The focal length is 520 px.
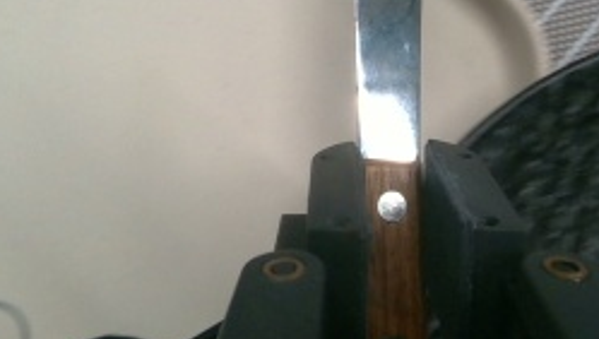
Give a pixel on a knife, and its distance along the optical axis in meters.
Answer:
[388,94], 0.093 meters

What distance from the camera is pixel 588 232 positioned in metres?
0.122

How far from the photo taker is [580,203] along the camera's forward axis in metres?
0.122

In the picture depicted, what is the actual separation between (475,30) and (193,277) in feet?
0.356

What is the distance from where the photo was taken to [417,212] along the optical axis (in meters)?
0.090

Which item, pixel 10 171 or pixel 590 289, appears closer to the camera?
pixel 590 289

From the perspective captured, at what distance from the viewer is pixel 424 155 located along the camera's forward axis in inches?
3.77

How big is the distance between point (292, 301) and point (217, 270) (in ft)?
0.300

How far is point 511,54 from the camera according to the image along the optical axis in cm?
14.3

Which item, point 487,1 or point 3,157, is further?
point 3,157

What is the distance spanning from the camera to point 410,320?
0.086 metres

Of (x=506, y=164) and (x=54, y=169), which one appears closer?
(x=506, y=164)

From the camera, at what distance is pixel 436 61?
0.151m

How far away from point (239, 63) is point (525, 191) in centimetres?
9.1

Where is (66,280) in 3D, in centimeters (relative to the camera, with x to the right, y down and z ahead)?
(-6.7, 3.2, 15.8)

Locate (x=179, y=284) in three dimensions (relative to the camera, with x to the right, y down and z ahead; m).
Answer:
(-0.034, 0.033, 0.153)

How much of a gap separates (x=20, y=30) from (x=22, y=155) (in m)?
0.043

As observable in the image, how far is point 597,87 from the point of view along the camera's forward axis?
0.399ft
